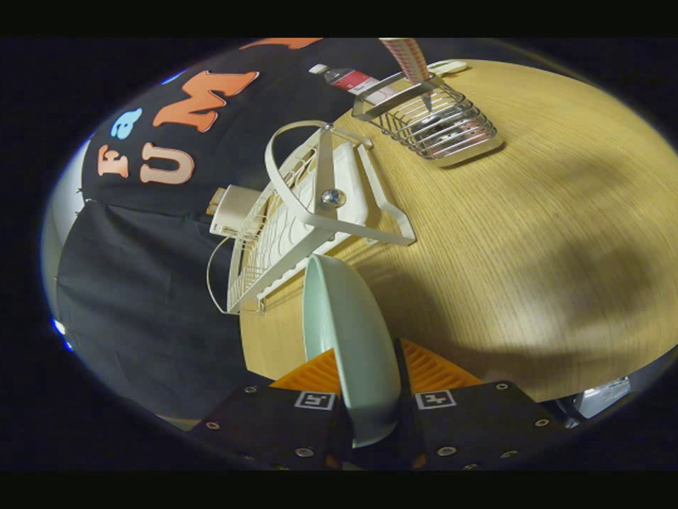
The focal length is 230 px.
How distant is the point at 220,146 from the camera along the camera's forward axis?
2.089 ft

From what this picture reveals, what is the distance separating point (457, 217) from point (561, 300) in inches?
4.49

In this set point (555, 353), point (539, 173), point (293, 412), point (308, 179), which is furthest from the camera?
point (308, 179)

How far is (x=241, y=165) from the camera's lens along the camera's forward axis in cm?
72.6

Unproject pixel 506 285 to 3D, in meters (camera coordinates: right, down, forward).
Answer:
(0.114, 0.024, 0.128)

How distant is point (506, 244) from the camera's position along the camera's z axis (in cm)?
13.4

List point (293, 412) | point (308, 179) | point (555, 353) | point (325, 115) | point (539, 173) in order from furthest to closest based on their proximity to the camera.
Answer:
1. point (325, 115)
2. point (308, 179)
3. point (539, 173)
4. point (555, 353)
5. point (293, 412)

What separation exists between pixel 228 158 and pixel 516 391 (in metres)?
0.908

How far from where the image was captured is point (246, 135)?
614mm

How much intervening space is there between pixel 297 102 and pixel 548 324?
75.1cm

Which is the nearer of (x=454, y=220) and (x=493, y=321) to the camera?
(x=493, y=321)

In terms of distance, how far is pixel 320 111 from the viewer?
55.7cm

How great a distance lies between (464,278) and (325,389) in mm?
134

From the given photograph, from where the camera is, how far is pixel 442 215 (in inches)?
7.33

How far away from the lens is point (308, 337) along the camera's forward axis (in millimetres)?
240

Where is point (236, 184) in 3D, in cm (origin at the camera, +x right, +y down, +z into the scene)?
(-40.8, -31.3, 80.6)

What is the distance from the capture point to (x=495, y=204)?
0.147m

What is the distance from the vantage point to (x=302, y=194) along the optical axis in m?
0.425

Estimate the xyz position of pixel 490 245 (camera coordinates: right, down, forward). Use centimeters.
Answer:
(11.1, -0.9, 14.5)

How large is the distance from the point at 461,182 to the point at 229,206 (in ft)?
2.085

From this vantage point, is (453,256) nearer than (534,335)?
No

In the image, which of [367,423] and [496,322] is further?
[496,322]

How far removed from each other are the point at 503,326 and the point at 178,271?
126.9 centimetres
